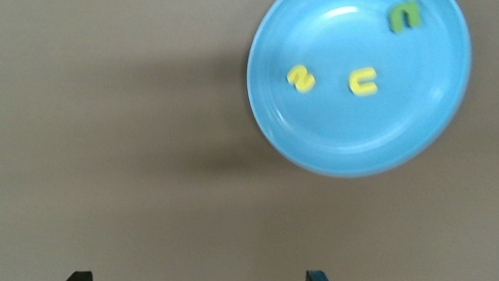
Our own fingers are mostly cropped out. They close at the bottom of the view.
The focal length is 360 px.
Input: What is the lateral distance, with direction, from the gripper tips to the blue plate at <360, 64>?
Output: 13.9 cm to the right
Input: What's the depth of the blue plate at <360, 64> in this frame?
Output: approx. 33.8 cm
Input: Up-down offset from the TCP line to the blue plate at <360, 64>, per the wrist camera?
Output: 12.0 cm up
